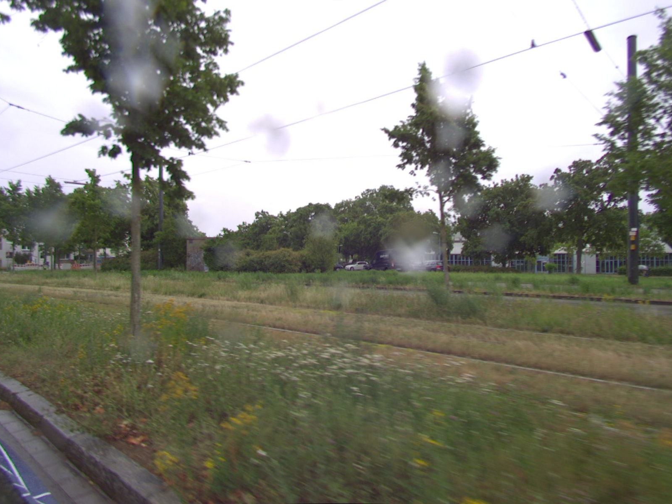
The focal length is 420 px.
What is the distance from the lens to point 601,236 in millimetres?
34207

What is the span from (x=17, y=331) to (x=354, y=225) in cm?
6884

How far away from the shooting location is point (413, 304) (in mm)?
11723

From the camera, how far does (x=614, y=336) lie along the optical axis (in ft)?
26.4

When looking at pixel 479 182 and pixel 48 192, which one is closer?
pixel 479 182

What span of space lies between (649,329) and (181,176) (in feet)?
29.1

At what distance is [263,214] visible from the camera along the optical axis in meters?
70.5

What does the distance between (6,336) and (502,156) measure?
1216 cm

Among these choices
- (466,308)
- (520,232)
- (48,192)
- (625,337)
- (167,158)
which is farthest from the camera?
(520,232)

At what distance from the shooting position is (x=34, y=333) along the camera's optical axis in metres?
6.64

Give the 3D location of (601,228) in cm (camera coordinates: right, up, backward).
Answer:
(2094, 181, -3284)

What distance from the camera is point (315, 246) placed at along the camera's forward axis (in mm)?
32906

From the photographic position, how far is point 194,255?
131ft

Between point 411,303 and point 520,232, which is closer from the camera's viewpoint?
point 411,303

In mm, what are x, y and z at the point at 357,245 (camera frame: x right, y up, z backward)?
(4023, 1081, -78813)

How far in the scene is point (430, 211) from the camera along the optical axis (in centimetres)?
5822

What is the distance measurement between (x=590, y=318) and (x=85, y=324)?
35.1 ft

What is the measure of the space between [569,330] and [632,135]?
179 inches

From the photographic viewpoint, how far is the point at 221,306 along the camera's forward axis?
1328cm

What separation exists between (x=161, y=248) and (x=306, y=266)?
52.5 ft

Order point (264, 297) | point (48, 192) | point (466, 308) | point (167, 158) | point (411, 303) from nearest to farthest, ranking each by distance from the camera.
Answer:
point (167, 158)
point (466, 308)
point (411, 303)
point (264, 297)
point (48, 192)

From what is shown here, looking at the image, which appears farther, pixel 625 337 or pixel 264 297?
pixel 264 297

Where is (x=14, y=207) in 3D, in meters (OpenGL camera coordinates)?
(-25.39, 3.42, -33.30)
